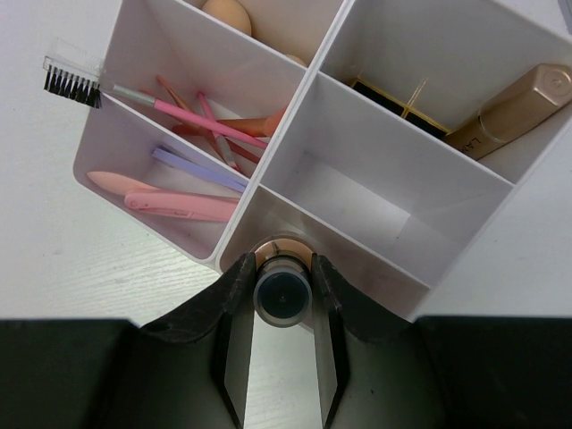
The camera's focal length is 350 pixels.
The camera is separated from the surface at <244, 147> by 9.9 in.
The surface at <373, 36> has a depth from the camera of 6.7 in.
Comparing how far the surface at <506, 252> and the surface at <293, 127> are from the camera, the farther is the surface at <506, 252>.
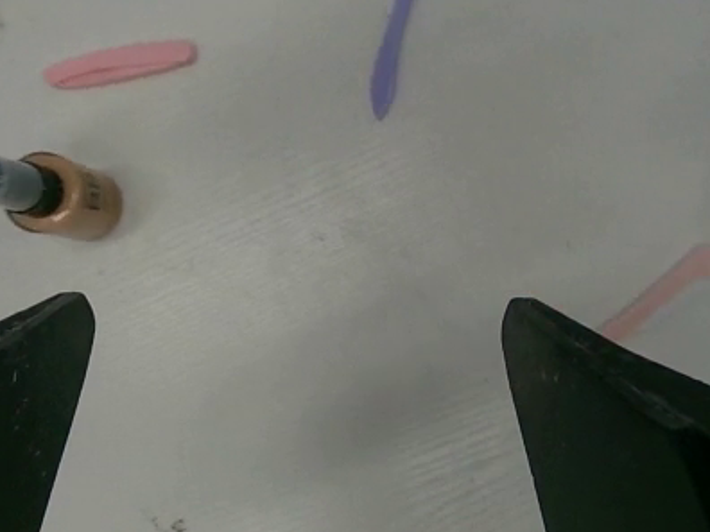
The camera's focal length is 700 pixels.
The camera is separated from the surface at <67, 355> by 5.3 in.
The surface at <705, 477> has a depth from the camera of 3.0 in.
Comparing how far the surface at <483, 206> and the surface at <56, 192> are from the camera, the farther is the surface at <483, 206>.
